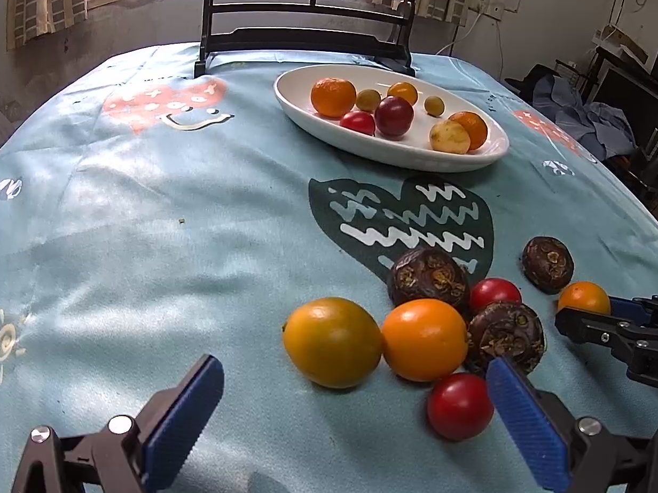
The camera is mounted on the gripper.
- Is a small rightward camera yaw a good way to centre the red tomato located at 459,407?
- yes
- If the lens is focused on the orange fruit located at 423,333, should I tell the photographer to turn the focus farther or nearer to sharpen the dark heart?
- farther
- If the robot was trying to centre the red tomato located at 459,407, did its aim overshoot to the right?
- no
